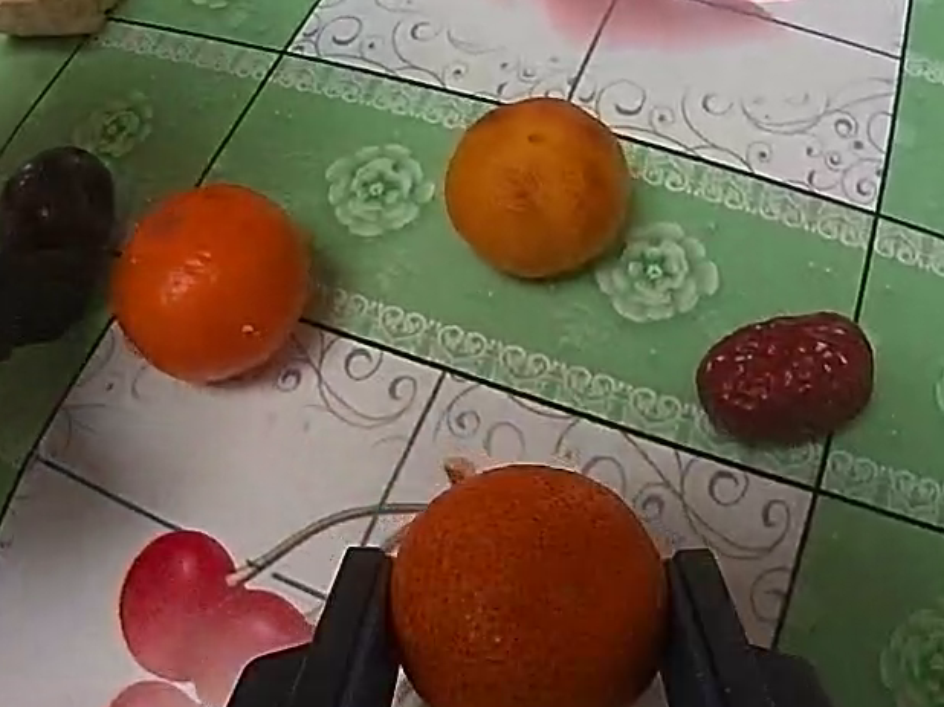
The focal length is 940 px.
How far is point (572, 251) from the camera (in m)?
0.160
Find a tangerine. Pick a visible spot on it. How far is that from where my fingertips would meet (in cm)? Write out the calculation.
Where the fingertips would meet: at (525, 590), depth ≈ 12.9 cm
Tangerine: at (529, 591), depth ≈ 10.0 cm
Ahead = object depth - fingertip depth = 10.0 - 12.9 = -2.9 cm
Right of the fingertips ≈ 0.0 cm
Down from the fingertips ≈ -0.8 cm
Total distance = √(ahead² + right² + down²) = √((-2.9)² + 0.0² + (-0.8)²) = 3.0 cm
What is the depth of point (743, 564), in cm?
14.7
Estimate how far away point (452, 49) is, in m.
0.203
